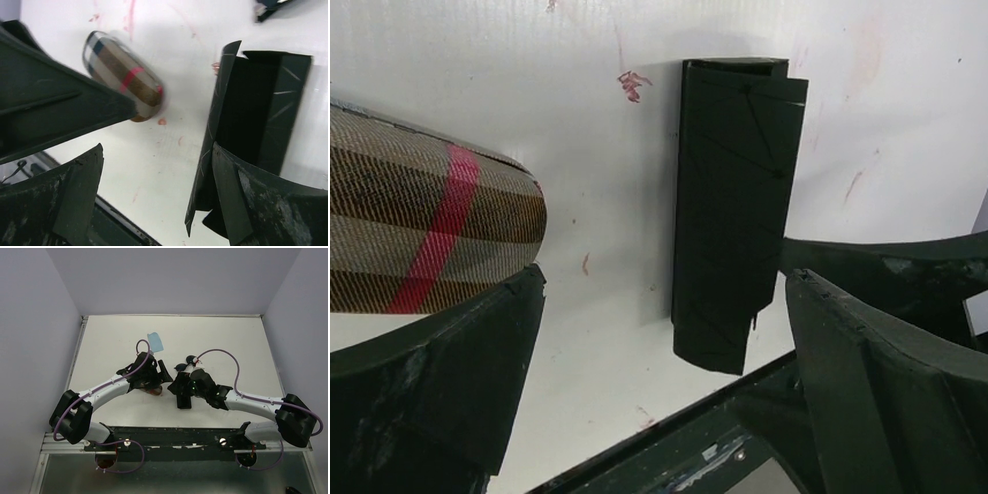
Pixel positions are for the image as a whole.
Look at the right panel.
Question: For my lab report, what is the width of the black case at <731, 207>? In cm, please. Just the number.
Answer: 5.6

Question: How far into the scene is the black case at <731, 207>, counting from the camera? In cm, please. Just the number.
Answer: 22.4

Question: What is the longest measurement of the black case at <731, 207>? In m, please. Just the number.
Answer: 0.172

